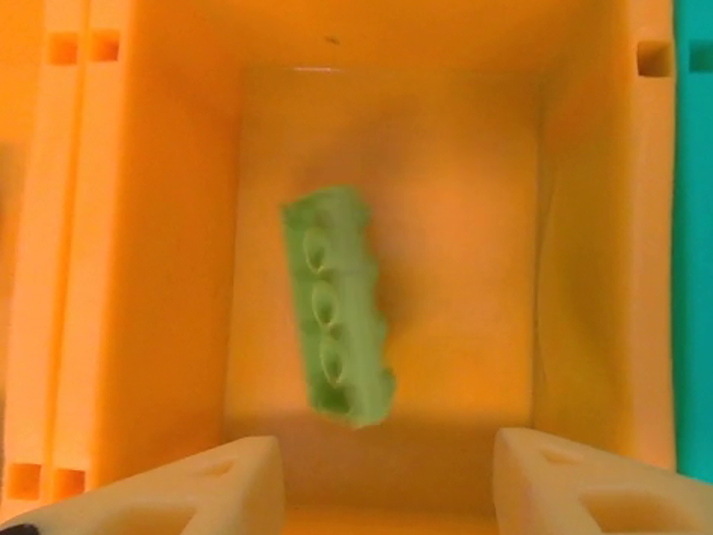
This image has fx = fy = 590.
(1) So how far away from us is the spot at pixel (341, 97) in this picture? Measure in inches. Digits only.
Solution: 8
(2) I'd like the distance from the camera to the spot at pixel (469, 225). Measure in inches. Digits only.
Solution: 7
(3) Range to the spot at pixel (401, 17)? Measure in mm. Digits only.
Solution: 150
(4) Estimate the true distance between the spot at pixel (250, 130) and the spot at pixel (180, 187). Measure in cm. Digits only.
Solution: 5
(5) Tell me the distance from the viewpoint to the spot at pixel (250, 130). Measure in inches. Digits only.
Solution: 8
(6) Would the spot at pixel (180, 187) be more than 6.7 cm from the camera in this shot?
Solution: yes
